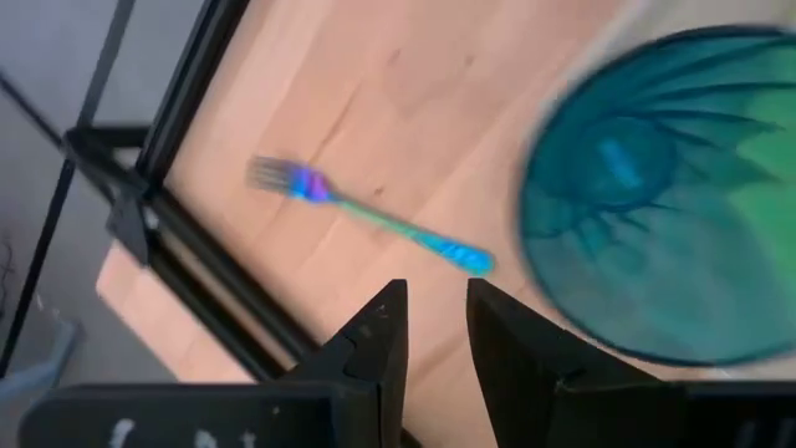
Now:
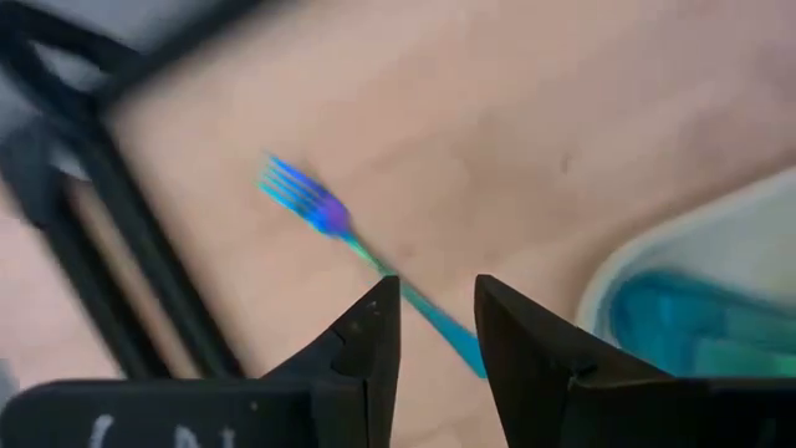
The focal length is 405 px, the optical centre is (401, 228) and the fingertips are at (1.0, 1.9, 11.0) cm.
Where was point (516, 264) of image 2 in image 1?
[466, 169]
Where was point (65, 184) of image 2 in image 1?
[156, 234]
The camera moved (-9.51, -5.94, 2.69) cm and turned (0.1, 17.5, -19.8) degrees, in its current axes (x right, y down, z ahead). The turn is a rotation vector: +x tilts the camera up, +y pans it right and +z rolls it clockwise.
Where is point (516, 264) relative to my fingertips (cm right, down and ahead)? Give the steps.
Same point in image 1: (466, 169)
Lens distortion: small
With the camera's turn undone = (466, 169) rotated by (-0.1, -17.5, 19.8) degrees = (360, 174)
Disparity in x = 360 - 516 = -156 px
Pixels from centre = 360 - 401 = -41 px
Depth = (focal length × move right - pixels from centre × move ahead) / disparity = (405 × (-9.51) - (-41) × 2.69) / (-156) = (-3851.55 - (-110.29)) / (-156) = -3741.26 / (-156) = 24.0 cm
Right of the camera = (x - centre x) × depth / focal length = (516 - 401) × 24.0 / 405 = 6.8 cm
Down from the camera = (y - centre y) × depth / focal length = (264 - 228) × 24.0 / 405 = 2.1 cm
From the fingertips = (right, down, depth) - fingertips = (6.8, 2.1, 24.0) - (1.0, 1.9, 11.0) = (5.8, 0.2, 13.0) cm
Would closing now pinch that exact spot? no
